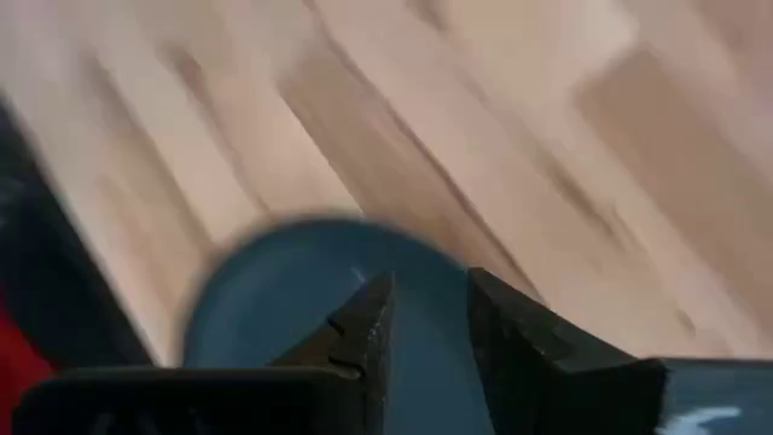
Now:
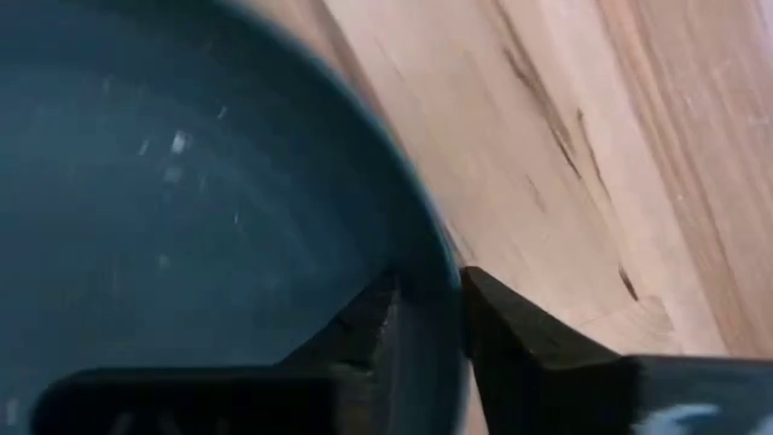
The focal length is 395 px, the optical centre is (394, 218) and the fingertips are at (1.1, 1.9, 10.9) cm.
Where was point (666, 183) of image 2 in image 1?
[691, 243]
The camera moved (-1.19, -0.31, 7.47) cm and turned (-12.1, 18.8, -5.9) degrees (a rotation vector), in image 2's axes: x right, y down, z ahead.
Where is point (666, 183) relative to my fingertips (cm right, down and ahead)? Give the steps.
Match in image 1: (691, 243)
Lens distortion: small
Corrected for the turn = (691, 243) rotated by (12.1, -18.8, 5.9) degrees = (524, 181)
Shift in x = 524 - 666 = -142 px
Pixels from centre = 524 - 394 = 130 px
Depth = (focal length × move right - pixels from centre × move ahead) / shift = (395 × (-1.19) - 130 × 7.47) / (-142) = (-470.05 - 971.1) / (-142) = -1441.15 / (-142) = 10.1 cm
Right of the camera = (x - centre x) × depth / focal length = (666 - 394) × 10.1 / 395 = 7.0 cm
Down from the camera = (y - centre y) × depth / focal length = (183 - 218) × 10.1 / 395 = -0.9 cm
Offset = (right, down, depth) - fingertips = (7.0, -0.9, 10.1) - (1.1, 1.9, 10.9) = (5.9, -2.8, -0.8) cm
Between the fingers? no
